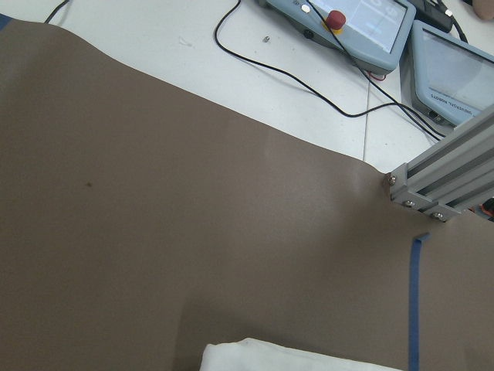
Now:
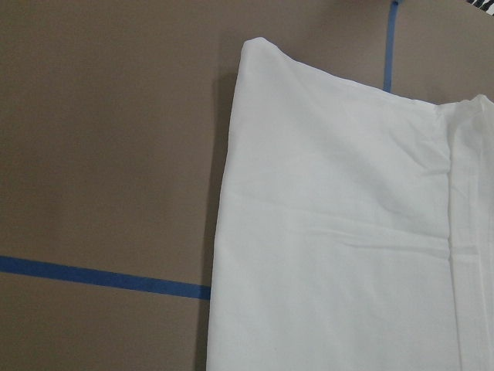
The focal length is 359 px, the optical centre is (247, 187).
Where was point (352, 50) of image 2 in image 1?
[363, 314]
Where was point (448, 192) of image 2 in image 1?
out of view
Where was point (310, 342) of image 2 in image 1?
out of view
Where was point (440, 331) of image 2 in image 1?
out of view
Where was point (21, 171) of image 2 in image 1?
out of view
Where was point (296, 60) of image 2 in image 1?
[284, 340]
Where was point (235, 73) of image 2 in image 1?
out of view
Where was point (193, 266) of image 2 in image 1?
out of view
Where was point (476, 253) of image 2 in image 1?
out of view
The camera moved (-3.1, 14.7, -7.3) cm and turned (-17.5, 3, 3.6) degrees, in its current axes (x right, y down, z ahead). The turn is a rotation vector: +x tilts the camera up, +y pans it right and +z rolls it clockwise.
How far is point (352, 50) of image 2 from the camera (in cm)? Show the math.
Match in image 1: (363, 314)
Lens distortion: small
Corrected for the turn = (363, 314) rotated by (17.5, -3, -3.6) degrees = (341, 192)
Parallax in y = 192 - 50 = 142 px
Pixels from centre = 192 - 187 = 5 px
Depth = (focal length * move down - pixels from centre * move ahead) / parallax = (359 * 14.7 - 5 * (-7.3)) / 142 = (5277.3 - (-36.5)) / 142 = 5313.8 / 142 = 37.4 cm
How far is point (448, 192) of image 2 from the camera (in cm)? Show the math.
Match in image 1: out of view, so can't triangulate
Estimated depth ~ 38.0 cm
